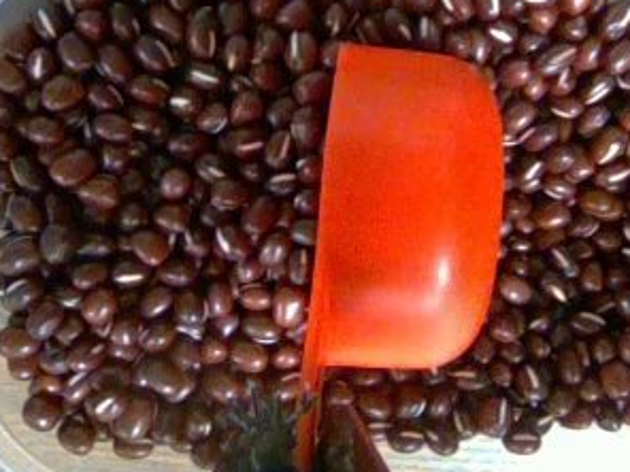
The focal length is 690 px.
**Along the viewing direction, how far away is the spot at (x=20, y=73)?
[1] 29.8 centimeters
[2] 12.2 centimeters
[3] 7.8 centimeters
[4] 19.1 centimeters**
[2]

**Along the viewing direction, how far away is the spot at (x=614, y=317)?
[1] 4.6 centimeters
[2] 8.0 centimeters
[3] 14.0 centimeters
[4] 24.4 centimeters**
[3]

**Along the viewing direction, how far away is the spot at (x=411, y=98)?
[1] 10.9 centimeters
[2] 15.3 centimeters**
[1]

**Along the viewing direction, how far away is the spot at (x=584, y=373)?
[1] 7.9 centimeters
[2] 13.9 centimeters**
[2]

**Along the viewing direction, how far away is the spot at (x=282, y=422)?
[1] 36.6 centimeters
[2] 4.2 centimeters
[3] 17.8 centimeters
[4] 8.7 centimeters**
[4]

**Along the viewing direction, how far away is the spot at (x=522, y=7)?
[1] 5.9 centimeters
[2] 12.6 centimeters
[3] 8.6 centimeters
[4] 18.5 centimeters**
[2]

